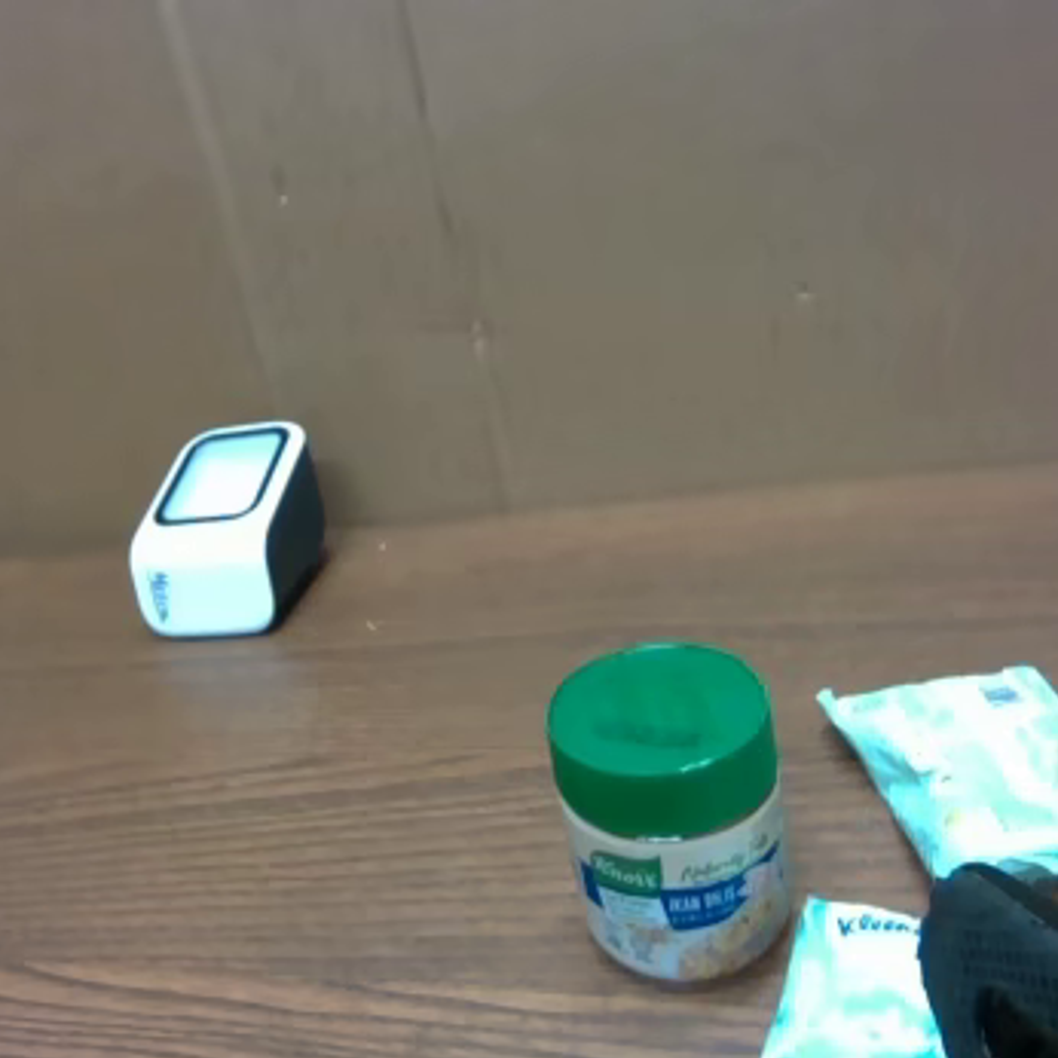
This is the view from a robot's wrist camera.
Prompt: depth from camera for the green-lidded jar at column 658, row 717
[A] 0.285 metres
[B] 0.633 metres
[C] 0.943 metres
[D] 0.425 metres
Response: [A] 0.285 metres

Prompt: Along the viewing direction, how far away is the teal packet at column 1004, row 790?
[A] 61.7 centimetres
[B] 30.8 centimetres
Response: [B] 30.8 centimetres

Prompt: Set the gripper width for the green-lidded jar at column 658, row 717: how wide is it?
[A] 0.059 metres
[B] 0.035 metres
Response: [A] 0.059 metres

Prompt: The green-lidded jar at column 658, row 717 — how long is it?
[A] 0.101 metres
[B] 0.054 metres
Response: [A] 0.101 metres

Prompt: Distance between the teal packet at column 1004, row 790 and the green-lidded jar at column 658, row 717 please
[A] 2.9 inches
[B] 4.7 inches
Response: [B] 4.7 inches

